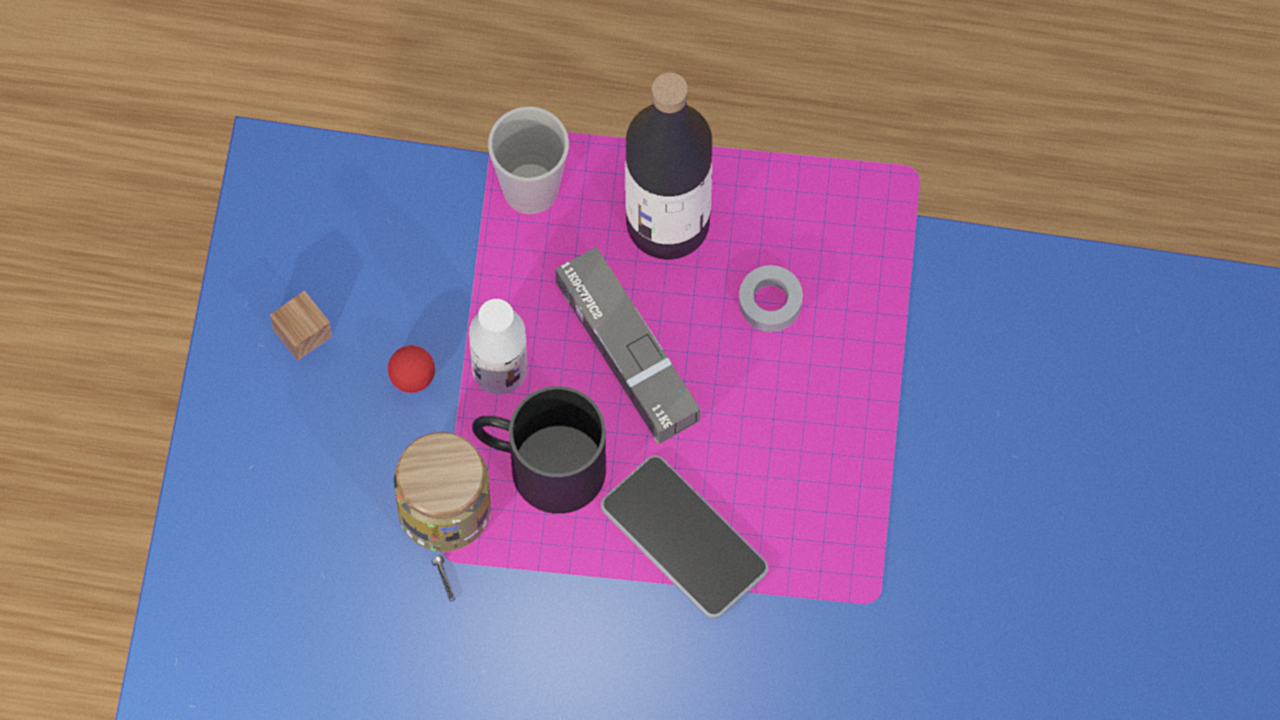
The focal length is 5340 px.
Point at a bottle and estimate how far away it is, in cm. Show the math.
Position in the image: (668, 173)
Opposite edges: (626, 166), (711, 166)
Span in pixels = 711 − 626 = 85 px
Real span ≈ 7.4 cm
Depth = focal length × real span ÷ span in pixels = 5340 × 7.4 ÷ 85 = 464.9 cm
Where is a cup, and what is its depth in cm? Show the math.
Position in the image: (529, 157)
Opposite edges: (513, 207), (537, 108)
Span in pixels = √((537 − 513)² + (207 − 108)²) = 102 px
Real span ≈ 9.6 cm
Depth = focal length × real span ÷ span in pixels = 5340 × 9.6 ÷ 102 = 502.6 cm
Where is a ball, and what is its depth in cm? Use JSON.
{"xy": [411, 369], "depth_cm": 472.4}
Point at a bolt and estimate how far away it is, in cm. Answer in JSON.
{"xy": [443, 576], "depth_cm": 469.2}
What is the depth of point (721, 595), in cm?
468.3
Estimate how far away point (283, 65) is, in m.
5.60
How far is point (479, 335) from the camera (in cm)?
465.9
